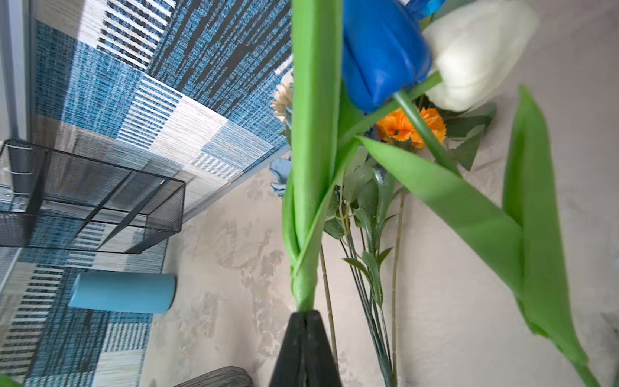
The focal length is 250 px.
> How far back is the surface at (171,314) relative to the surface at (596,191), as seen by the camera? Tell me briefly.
505 millimetres behind.
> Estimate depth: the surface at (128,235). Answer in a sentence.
Its depth is about 825 millimetres.
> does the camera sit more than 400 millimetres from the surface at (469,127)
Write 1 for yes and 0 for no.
0
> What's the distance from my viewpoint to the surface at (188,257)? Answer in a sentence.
It's about 708 millimetres away.
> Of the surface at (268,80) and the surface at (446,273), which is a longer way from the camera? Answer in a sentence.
My answer is the surface at (268,80).
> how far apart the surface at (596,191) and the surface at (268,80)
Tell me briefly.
Looks like 383 millimetres.
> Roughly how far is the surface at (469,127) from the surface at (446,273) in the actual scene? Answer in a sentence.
I get 130 millimetres.
